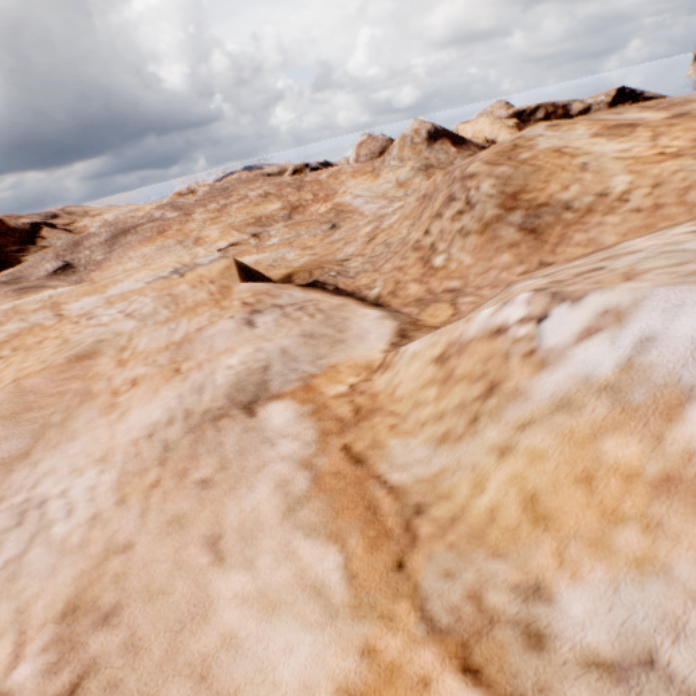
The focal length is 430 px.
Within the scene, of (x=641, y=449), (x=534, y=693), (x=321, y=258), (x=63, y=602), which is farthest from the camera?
(x=321, y=258)

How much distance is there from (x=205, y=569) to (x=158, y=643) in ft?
1.46

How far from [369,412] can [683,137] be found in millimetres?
5821

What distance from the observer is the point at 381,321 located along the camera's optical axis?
17.8 ft

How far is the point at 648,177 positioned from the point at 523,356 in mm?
4073

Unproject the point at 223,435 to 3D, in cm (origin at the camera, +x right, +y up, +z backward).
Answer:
(-110, -77, -370)

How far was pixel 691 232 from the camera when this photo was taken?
3.59 metres

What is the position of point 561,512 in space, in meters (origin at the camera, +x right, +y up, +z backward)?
(1.08, -0.85, -2.28)

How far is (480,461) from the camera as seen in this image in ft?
8.63

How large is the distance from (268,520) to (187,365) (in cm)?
269

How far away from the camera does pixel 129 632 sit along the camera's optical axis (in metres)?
2.30

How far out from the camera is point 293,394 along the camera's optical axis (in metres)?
4.15

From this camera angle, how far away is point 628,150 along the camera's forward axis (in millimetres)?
6106

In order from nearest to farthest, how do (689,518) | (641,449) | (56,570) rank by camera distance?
1. (689,518)
2. (641,449)
3. (56,570)

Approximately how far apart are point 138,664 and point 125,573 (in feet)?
1.97

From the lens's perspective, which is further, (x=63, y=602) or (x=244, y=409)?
(x=244, y=409)

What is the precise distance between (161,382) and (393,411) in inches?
106

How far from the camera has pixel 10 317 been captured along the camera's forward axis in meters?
7.74

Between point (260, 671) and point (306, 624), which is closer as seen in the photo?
point (260, 671)

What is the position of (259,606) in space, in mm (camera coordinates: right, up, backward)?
(-510, -1475, -2411)

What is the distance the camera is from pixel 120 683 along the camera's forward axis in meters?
2.09

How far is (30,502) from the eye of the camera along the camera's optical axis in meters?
3.37

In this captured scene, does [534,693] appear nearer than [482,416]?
Yes
